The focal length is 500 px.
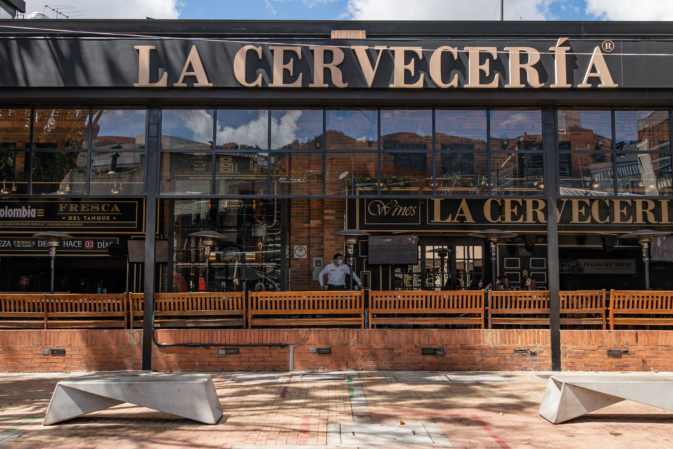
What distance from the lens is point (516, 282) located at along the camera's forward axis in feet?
46.5

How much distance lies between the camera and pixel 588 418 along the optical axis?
638 centimetres

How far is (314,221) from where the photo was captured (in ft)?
45.8

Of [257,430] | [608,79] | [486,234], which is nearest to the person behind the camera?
[257,430]

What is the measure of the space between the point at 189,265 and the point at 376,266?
5.11 m

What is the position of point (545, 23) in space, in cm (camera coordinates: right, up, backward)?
(405, 390, -977)

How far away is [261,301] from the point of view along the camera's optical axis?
955 cm

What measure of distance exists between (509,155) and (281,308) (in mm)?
5214

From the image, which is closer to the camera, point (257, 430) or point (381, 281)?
point (257, 430)

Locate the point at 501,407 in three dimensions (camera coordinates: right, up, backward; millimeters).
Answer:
(2242, -2483, -6855)

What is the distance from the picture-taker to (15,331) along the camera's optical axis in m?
9.27

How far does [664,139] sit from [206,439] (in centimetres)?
958

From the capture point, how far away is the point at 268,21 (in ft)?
32.1

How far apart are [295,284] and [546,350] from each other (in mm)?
6795

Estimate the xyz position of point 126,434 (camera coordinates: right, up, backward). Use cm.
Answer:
(-242, -242, -581)

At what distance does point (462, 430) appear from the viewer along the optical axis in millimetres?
5938

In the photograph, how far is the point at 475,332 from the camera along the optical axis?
931cm

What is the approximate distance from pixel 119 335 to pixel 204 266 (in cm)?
453

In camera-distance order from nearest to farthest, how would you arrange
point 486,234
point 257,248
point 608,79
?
point 608,79, point 486,234, point 257,248

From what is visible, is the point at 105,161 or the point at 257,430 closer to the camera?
the point at 257,430

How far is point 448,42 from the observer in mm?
9375

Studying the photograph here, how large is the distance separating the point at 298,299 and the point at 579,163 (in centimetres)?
595
